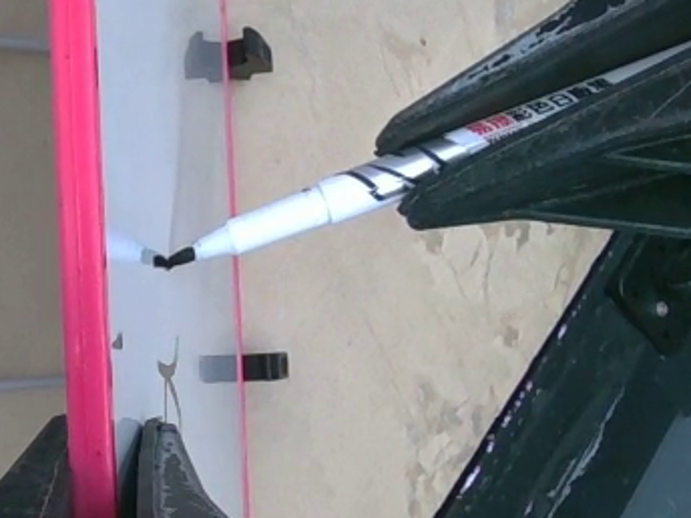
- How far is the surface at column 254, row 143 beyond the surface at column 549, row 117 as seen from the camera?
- 263 mm
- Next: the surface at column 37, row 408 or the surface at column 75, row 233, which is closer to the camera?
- the surface at column 75, row 233
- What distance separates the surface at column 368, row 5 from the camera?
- 494 mm
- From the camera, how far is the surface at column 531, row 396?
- 546 mm
